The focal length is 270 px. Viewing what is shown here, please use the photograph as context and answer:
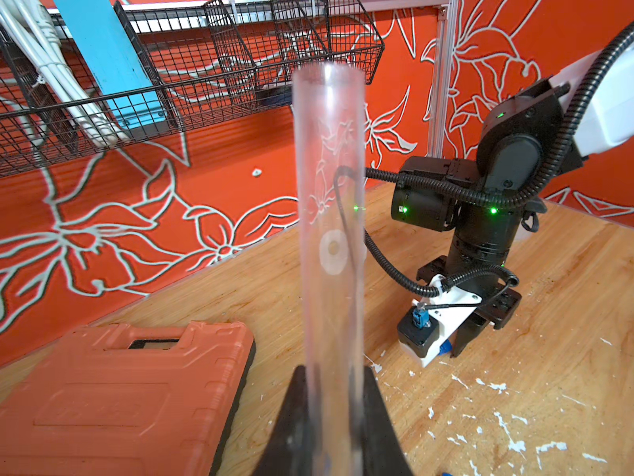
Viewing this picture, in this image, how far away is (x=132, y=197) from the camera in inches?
19.24

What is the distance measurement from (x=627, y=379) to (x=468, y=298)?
0.748 feet

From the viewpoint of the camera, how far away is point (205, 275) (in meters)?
0.558

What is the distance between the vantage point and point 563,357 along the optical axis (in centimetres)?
31.0

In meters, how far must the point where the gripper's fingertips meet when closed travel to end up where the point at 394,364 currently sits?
0.289

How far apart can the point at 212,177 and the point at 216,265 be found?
6.66 inches

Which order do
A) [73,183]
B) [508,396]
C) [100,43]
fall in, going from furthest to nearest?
[73,183] > [100,43] > [508,396]

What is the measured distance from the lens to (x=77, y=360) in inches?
14.65

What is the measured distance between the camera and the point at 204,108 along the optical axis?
47.9 cm

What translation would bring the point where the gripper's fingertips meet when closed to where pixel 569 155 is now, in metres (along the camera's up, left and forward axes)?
(0.103, -0.172, 0.077)

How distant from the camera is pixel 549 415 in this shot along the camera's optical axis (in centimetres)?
27.1

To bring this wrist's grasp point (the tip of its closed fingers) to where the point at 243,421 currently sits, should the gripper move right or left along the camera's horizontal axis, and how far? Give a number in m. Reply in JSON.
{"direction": "left", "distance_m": 0.094}

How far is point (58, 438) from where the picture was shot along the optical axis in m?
0.300

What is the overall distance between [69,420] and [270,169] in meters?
0.460

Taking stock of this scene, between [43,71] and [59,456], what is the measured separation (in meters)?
0.354

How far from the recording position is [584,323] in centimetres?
33.6

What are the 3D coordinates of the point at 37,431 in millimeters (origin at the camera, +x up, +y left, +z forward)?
(-187, 286, 309)

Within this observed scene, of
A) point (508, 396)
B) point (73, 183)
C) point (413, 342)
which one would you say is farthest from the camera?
point (73, 183)

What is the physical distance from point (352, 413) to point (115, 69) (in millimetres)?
409

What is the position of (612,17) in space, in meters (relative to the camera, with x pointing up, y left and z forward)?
(0.380, -0.542, 0.429)

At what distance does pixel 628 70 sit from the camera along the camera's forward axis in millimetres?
141

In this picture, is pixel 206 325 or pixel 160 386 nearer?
pixel 160 386

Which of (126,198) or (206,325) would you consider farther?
(126,198)

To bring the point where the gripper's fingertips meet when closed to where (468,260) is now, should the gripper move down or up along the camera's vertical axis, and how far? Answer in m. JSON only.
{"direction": "up", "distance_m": 0.028}

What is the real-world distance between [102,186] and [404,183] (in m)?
0.478

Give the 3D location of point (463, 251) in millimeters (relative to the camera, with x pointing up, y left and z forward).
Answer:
(-12, -143, 246)

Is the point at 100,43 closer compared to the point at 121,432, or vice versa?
the point at 121,432
